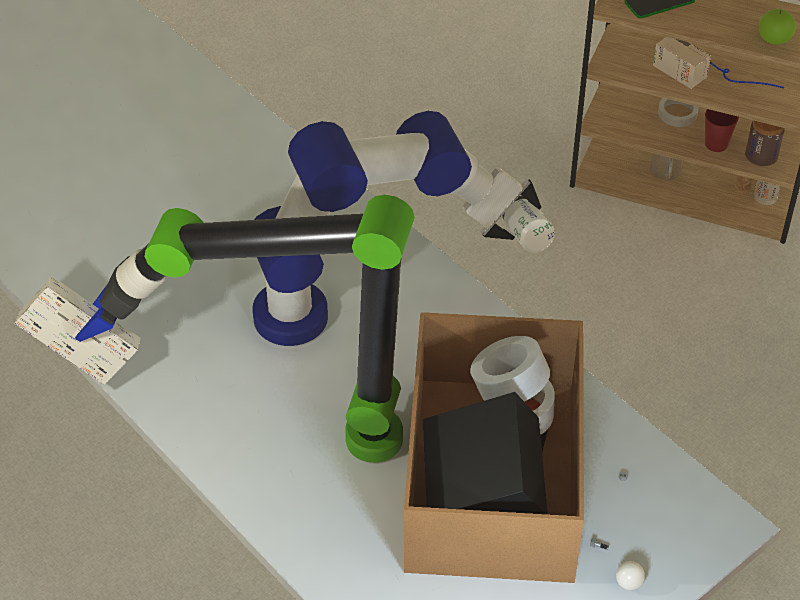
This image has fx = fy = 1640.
The camera sees the box at [485, 458] at a depth of 243 cm.
Measured from the camera, the closer of point [528, 298] and point [481, 488] is point [481, 488].
Of the ball at [630, 575] and point [499, 213], nearest the camera position is the ball at [630, 575].
